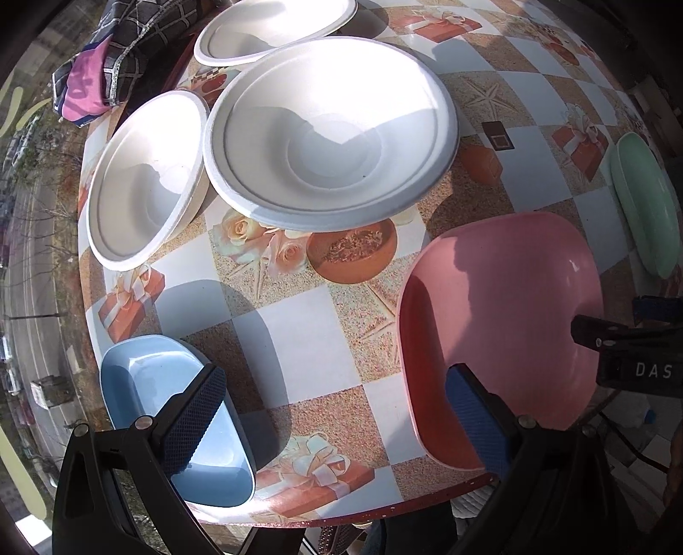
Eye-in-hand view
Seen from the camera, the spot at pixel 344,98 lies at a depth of 5.3 in.
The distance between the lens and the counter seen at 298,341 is 6.0 in.
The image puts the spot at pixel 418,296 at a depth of 5.3 in.
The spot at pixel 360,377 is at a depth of 5.8 in.
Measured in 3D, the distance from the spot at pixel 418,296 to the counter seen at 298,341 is 2.9 in.
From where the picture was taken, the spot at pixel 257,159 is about 5.1 in away.
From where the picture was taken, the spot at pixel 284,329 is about 6.0 in away.
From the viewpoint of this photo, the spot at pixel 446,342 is 5.4 in away.
